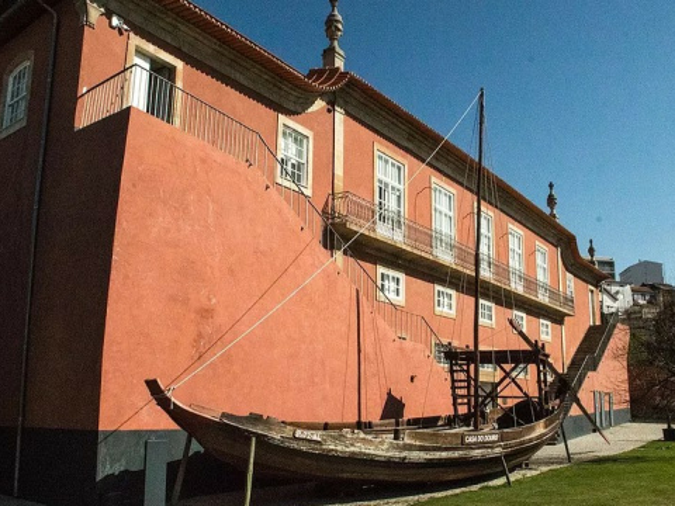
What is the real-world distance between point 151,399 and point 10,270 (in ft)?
12.5

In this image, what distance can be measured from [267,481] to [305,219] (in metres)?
5.39

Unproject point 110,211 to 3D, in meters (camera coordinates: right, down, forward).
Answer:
(-3.08, -0.57, 9.29)

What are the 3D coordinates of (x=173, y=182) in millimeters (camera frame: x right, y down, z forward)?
(-2386, -1037, 9918)

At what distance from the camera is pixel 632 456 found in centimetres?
1699

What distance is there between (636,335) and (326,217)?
21.6m

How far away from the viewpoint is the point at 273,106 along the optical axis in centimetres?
1418

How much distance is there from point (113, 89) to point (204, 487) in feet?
21.0

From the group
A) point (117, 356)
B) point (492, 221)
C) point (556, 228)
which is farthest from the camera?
point (556, 228)

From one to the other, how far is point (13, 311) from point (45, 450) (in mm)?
2552

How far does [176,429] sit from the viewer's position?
960 cm

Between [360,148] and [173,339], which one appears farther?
[360,148]

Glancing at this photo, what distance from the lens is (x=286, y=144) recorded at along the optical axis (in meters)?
14.5

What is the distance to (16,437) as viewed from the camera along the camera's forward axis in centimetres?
1002

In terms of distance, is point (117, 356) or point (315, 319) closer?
point (117, 356)

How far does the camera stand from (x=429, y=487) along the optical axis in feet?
37.2

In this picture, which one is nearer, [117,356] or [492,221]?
[117,356]

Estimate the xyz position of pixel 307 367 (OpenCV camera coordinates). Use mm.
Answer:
(-519, 1983, 11654)

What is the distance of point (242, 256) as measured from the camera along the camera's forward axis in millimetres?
10753

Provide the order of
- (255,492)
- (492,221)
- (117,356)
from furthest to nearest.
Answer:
(492,221)
(255,492)
(117,356)

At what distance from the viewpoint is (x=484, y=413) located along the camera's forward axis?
14546 mm

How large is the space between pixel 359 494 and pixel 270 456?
2.68 m

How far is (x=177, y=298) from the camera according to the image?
382 inches
